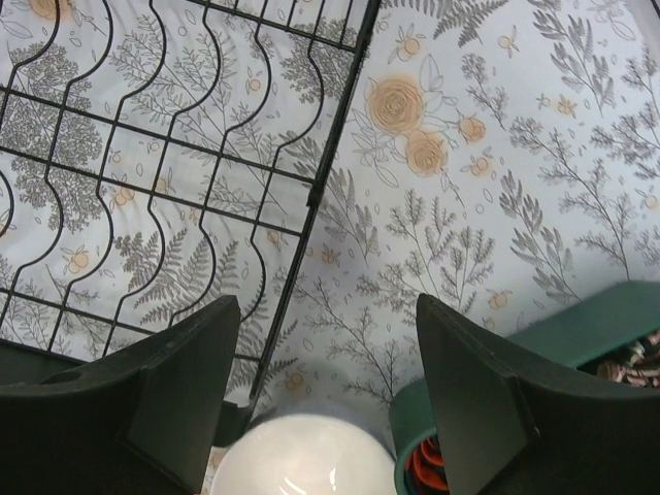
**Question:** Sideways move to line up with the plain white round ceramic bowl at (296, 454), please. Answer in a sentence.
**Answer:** The side offset from the fingertips to the plain white round ceramic bowl at (296, 454) works out to 2.4cm left.

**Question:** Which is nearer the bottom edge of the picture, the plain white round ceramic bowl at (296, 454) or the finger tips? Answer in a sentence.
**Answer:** The plain white round ceramic bowl at (296, 454) is nearer the bottom of the picture than the finger tips.

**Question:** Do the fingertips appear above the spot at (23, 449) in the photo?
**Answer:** Yes.

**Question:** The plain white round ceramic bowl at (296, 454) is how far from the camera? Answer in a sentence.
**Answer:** Looking through the camera, the plain white round ceramic bowl at (296, 454) is about 30.1cm away.

